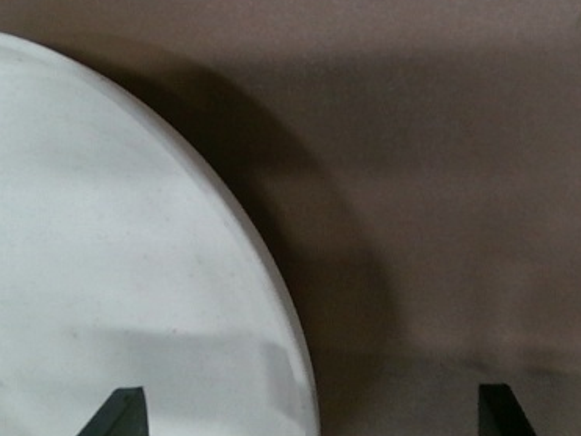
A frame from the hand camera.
How far is the plate at pixel (36, 289) beyond where the jaws currently end, along the gripper axis? Round it.
2 in
Does the direction the gripper faces take it within 1.6 in of the plate at pixel (36, 289)?
A. Yes
B. No
B
